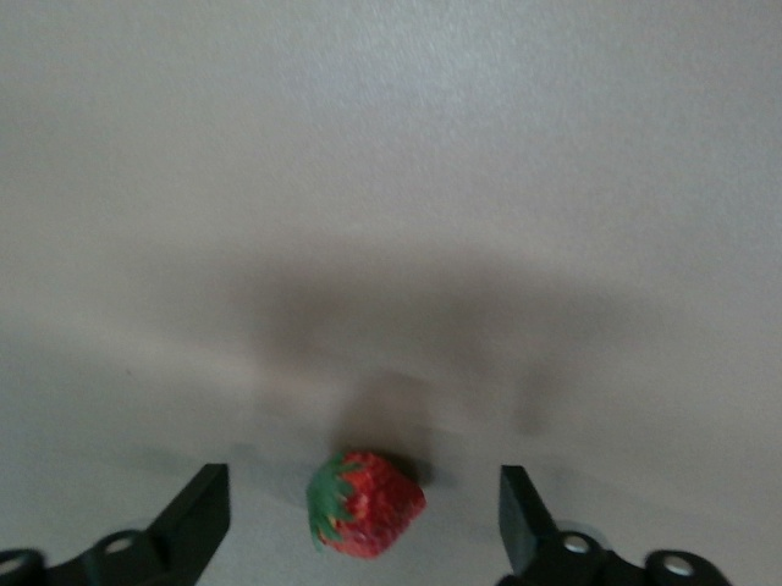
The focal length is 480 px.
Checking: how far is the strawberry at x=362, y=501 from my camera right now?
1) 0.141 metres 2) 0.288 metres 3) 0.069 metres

1

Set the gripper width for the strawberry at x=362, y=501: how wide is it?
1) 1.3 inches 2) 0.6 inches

1

